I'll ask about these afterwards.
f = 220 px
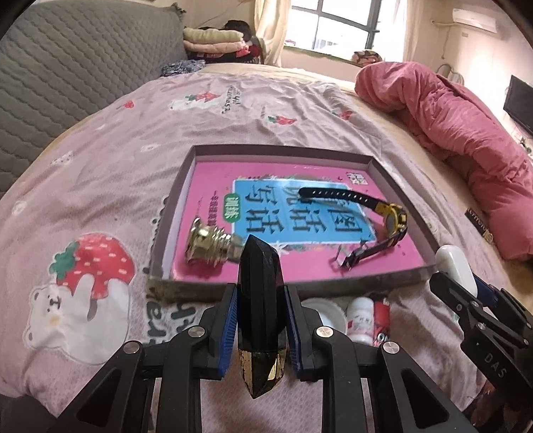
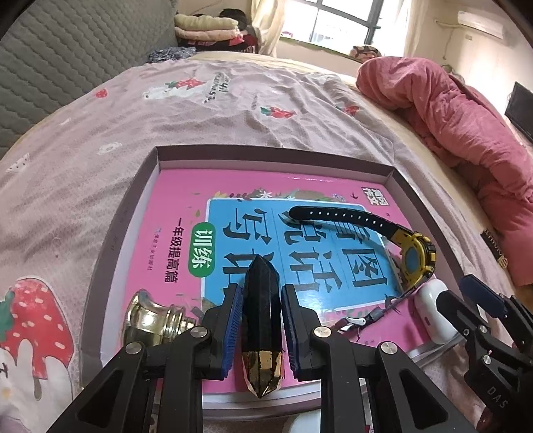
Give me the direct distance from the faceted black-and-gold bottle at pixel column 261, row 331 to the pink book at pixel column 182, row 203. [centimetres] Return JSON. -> {"answer_cm": 13.6}
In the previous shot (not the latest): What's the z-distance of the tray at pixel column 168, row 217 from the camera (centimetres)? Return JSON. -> {"answer_cm": 20.3}
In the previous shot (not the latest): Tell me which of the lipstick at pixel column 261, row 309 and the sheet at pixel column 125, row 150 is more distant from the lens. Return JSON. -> {"answer": "sheet"}
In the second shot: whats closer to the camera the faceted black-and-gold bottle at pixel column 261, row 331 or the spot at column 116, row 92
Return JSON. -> {"answer": "faceted black-and-gold bottle at pixel column 261, row 331"}
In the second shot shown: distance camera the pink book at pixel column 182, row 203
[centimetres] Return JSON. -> {"answer_cm": 19.1}
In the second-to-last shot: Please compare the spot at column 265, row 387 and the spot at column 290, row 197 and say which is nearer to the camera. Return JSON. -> {"answer": "spot at column 265, row 387"}
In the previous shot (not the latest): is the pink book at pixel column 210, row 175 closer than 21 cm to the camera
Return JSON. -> {"answer": false}
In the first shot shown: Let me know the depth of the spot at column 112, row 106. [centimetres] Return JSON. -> {"answer_cm": 50.5}
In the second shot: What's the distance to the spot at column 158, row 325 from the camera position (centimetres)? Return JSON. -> {"answer_cm": 8.3}
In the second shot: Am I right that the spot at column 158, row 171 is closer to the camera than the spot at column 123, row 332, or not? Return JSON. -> {"answer": false}
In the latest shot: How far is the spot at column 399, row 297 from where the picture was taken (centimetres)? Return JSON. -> {"answer_cm": 15.3}
